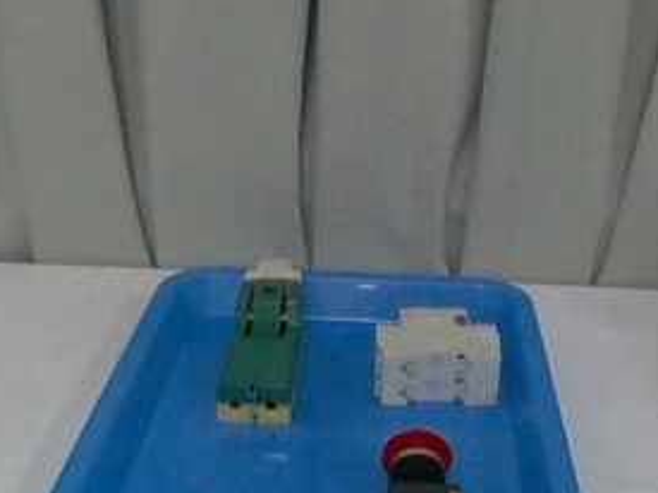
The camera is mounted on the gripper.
The spot at pixel <187, 422> or the spot at pixel <506, 161>: which one is farther away from the camera?
The spot at pixel <506, 161>.
By how much does the camera's distance to the spot at pixel <300, 271> exceed its distance to the spot at pixel <494, 472> in meters?
0.143 metres.
What depth would a depth sensor at the camera report for the spot at pixel <474, 238> in meters?
0.720 metres.
